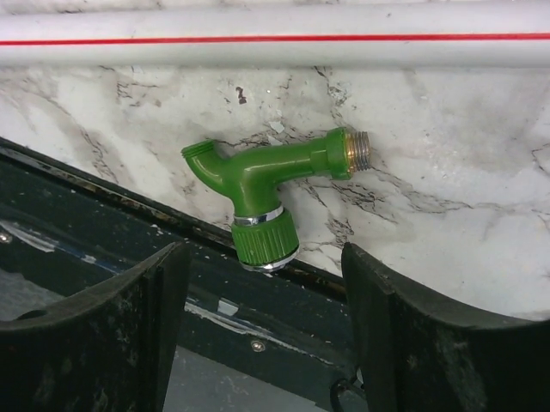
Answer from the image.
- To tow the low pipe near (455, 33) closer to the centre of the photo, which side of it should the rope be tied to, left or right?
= left
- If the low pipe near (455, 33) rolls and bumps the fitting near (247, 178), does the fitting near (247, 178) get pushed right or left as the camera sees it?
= left
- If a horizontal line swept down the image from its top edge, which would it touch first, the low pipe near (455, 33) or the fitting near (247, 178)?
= the low pipe
